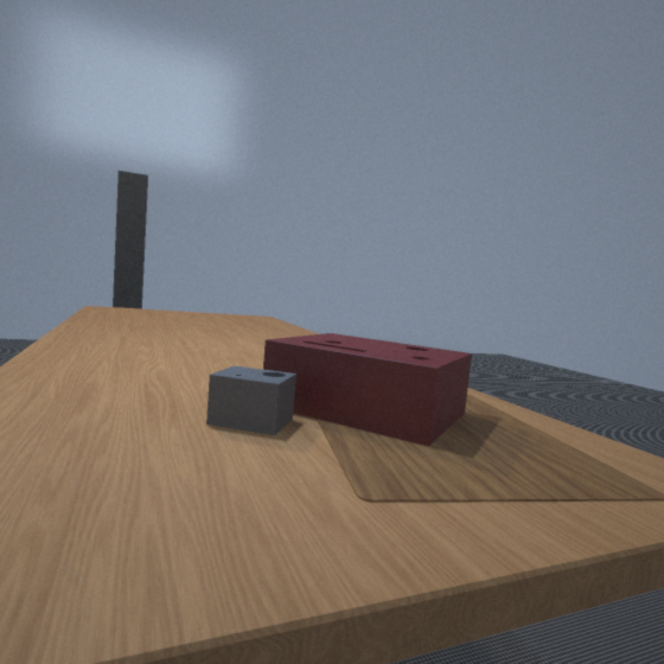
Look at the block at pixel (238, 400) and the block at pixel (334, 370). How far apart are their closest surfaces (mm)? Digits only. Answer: 14
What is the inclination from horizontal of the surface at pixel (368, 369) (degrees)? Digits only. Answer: 90
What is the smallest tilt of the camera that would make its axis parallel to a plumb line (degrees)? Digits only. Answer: 84
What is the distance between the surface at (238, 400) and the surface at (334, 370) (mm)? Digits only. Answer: 89
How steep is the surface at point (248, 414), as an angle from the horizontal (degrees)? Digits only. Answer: 90
